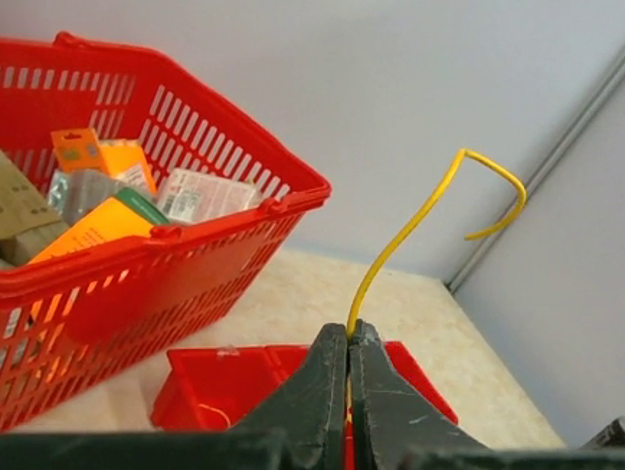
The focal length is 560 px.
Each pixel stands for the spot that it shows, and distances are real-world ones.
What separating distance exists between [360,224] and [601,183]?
471mm

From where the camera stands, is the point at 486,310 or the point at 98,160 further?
the point at 486,310

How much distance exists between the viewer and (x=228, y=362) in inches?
24.16

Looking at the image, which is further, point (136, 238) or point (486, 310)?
point (486, 310)

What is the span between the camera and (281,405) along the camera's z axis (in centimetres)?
8.9

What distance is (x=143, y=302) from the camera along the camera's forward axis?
51.5cm

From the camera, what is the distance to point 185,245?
0.459 metres

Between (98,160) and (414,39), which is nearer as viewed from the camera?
(98,160)

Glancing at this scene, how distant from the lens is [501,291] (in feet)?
3.913

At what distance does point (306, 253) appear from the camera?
3.423ft

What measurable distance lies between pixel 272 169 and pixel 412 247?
545 millimetres

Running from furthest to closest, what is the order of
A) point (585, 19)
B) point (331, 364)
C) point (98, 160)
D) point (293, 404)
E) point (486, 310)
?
point (486, 310) > point (585, 19) > point (98, 160) > point (331, 364) > point (293, 404)

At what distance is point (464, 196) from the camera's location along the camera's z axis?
3.736 ft

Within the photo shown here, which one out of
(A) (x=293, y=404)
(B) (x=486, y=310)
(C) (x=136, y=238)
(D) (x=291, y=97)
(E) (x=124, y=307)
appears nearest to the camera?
(A) (x=293, y=404)

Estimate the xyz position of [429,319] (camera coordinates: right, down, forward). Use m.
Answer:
(0.228, 0.164, 1.074)

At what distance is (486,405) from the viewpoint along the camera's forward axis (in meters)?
0.922

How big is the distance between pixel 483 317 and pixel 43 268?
1.036 meters

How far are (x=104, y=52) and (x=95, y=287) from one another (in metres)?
0.375

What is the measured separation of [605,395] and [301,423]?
41.92 inches

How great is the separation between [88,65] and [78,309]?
0.366 metres

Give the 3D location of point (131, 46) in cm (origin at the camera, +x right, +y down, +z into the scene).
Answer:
(-22.2, -23.1, 71.9)

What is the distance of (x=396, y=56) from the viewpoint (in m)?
0.889

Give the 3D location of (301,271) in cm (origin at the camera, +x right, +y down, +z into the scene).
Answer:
(-1.8, 6.5, 98.4)
